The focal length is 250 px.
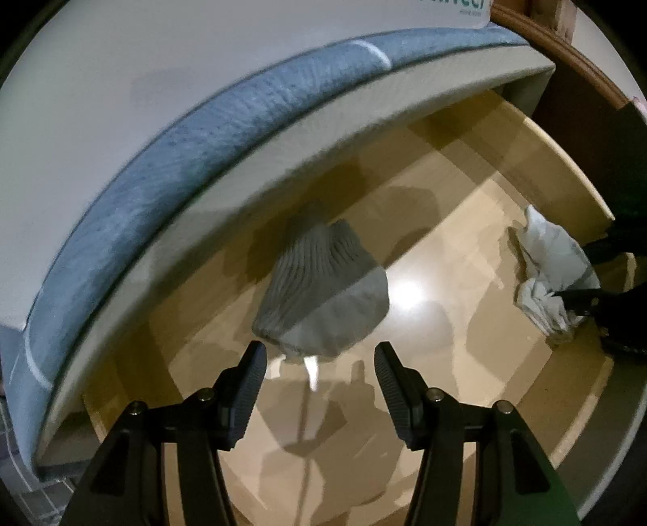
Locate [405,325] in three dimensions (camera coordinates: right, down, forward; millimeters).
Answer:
(55, 31, 152)

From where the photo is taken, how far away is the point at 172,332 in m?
0.171

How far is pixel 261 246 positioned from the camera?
182 millimetres

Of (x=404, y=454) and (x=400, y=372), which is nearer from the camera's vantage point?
(x=400, y=372)

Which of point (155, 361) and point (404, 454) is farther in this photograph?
point (155, 361)

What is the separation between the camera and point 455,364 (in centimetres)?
14.0

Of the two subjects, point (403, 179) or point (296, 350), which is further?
point (403, 179)

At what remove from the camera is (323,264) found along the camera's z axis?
15.1 cm

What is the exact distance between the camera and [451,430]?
5.4cm

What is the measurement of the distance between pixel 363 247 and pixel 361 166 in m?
0.083

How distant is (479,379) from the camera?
5.26 inches

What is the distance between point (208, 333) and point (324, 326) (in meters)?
0.088

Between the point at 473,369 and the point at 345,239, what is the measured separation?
12.5 cm

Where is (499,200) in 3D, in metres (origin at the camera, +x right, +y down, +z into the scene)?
(0.160, -0.070, 0.171)

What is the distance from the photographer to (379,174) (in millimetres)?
189

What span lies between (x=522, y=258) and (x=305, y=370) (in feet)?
0.626

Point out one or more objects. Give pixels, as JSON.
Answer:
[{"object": "blue-edged mattress", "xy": [202, 134]}]

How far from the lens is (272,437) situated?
5.52 inches
